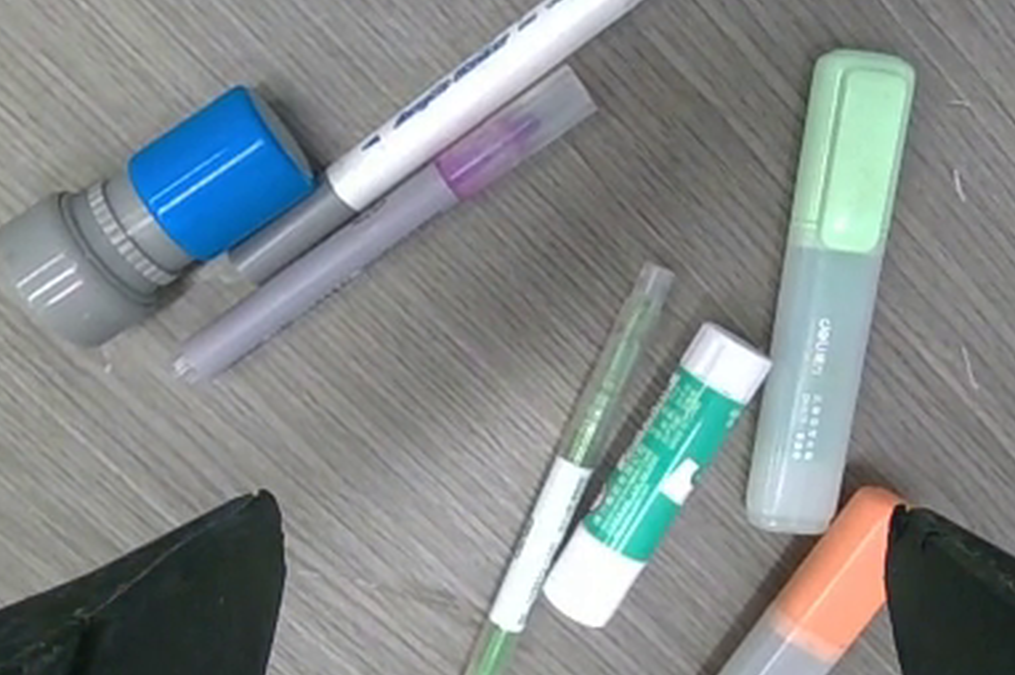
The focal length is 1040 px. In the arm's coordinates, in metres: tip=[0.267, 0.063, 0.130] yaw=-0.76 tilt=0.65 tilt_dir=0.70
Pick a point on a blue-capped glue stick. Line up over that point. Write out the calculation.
Blue-capped glue stick: pixel (96, 256)
Spot straight below the gripper: (548, 373)
Offset right in the picture: about -0.097 m
Offset up in the picture: about 0.032 m
Picture right, in the arm's axes = (cos(yaw), sin(yaw)) = (cos(-0.76), sin(-0.76)) = (0.725, -0.689)
Picture up, in the arm's axes = (-sin(yaw), cos(yaw)) = (0.689, 0.725)
Move = offset right * picture right + offset up * picture up = -0.097 * (0.725, -0.689) + 0.032 * (0.689, 0.725) = (-0.048, 0.090) m
Goal = tip + move = (0.267, 0.063) + (-0.048, 0.090) = (0.219, 0.153) m
Distance to move = sqrt((-0.048)^2 + 0.090^2) = 0.102 m
Lined up to begin with (within 0.02 m)? 0.102 >= 0.02, so no
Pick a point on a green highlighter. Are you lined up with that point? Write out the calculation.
Green highlighter: pixel (864, 91)
Spot straight below the gripper: (548, 373)
Offset right in the picture: about 0.071 m
Offset up in the picture: about 0.068 m
Picture right, in the arm's axes = (cos(yaw), sin(yaw)) = (cos(-0.76), sin(-0.76)) = (0.725, -0.689)
Picture up, in the arm's axes = (-sin(yaw), cos(yaw)) = (0.689, 0.725)
Move = offset right * picture right + offset up * picture up = 0.071 * (0.725, -0.689) + 0.068 * (0.689, 0.725) = (0.098, 0.000) m
Goal = tip + move = (0.267, 0.063) + (0.098, 0.000) = (0.365, 0.063) m
Distance to move = sqrt(0.098^2 + 0.000^2) = 0.098 m
Lined up (within 0.02 m)? 0.098 >= 0.02, so no
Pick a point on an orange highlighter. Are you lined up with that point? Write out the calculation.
Orange highlighter: pixel (822, 609)
Spot straight below the gripper: (548, 373)
Offset right in the picture: about 0.070 m
Offset up in the picture: about -0.060 m
Picture right, in the arm's axes = (cos(yaw), sin(yaw)) = (cos(-0.76), sin(-0.76)) = (0.725, -0.689)
Picture up, in the arm's axes = (-sin(yaw), cos(yaw)) = (0.689, 0.725)
Move = offset right * picture right + offset up * picture up = 0.070 * (0.725, -0.689) + (-0.060) * (0.689, 0.725) = (0.009, -0.092) m
Goal = tip + move = (0.267, 0.063) + (0.009, -0.092) = (0.276, -0.029) m
Distance to move = sqrt(0.009^2 + (-0.092)^2) = 0.092 m
Lined up (within 0.02 m)? 0.092 >= 0.02, so no
